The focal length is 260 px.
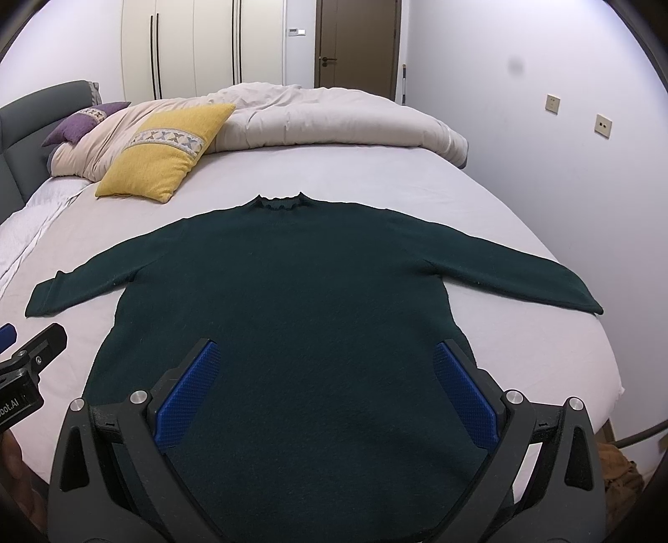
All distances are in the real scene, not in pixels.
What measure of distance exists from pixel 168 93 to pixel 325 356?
263.3 centimetres

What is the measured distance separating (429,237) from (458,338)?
197mm

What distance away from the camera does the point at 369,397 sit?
22.4cm

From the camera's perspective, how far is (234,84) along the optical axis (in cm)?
170.8

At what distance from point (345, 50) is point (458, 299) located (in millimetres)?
2829

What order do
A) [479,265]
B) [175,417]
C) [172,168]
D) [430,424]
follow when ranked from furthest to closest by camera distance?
[172,168]
[479,265]
[430,424]
[175,417]

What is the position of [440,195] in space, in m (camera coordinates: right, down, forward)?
(0.273, -0.179, 0.550)

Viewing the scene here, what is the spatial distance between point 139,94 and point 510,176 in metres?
3.090

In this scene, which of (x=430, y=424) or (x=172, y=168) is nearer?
(x=430, y=424)

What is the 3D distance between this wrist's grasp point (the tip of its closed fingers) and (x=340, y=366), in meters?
0.136

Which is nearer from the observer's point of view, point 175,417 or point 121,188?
point 175,417

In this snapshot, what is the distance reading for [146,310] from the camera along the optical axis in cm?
29.2

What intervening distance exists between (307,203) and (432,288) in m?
0.287

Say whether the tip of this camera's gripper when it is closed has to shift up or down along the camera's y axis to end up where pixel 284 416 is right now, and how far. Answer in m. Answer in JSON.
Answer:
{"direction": "down", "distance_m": 0.098}

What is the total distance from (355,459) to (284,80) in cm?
257.1

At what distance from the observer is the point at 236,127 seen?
2.407ft

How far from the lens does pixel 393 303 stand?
0.310 m

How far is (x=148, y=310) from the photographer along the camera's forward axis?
0.291 m

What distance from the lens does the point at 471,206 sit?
51.3 cm

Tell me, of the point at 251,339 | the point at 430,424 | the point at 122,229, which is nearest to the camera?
the point at 430,424

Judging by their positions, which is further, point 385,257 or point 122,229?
point 122,229

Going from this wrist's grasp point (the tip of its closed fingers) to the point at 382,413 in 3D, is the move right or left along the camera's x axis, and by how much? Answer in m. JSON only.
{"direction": "right", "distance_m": 0.052}

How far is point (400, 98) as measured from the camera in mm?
2319

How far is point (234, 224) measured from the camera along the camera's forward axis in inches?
17.37

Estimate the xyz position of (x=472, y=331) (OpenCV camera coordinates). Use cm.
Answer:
(18.7, 7.7, 28.3)

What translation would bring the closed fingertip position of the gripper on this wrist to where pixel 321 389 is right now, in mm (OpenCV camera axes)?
(-5, 78, 103)

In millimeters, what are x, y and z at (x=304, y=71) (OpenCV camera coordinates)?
(-214, -2049, 2046)
